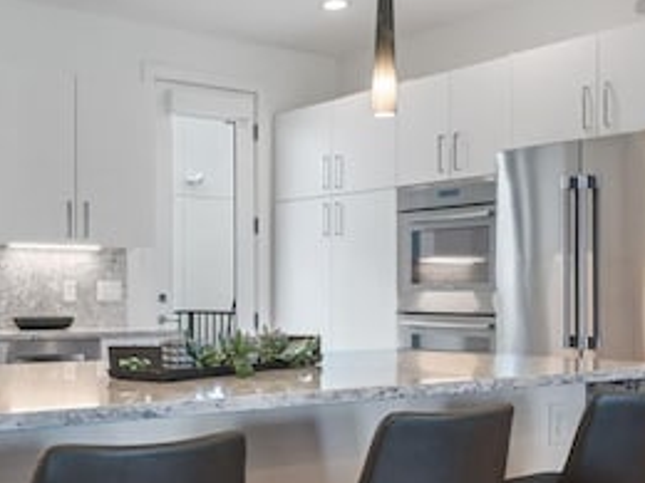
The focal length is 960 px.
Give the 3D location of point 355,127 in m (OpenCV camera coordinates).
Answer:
(0.18, -0.67, 5.84)

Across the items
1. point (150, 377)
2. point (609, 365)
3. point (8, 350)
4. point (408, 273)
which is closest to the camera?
point (150, 377)

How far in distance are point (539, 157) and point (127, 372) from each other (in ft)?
10.1

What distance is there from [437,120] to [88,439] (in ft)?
12.5

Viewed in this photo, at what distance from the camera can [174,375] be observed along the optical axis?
218 cm

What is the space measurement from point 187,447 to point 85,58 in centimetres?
433

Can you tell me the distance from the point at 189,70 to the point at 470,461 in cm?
437

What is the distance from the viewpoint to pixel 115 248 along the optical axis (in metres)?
5.31

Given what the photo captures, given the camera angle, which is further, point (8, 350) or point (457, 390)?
point (8, 350)

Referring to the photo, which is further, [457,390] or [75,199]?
[75,199]

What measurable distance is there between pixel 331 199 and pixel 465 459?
4097mm

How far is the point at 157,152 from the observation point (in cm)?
580

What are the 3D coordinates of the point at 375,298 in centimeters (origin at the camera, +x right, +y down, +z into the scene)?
(29, 34, 568)

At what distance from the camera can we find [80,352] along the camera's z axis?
15.4 ft

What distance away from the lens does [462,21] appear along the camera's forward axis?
6026 millimetres

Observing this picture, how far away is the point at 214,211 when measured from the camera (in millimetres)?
6145

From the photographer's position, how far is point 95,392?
6.36 feet

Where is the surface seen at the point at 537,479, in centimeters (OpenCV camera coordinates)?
(57, 65, 269)

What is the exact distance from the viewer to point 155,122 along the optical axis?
18.9ft

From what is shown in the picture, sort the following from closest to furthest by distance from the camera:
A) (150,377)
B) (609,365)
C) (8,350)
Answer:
(150,377) < (609,365) < (8,350)

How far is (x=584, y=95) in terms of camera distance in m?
4.76

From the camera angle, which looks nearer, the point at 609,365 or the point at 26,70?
the point at 609,365

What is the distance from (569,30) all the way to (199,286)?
2545 mm
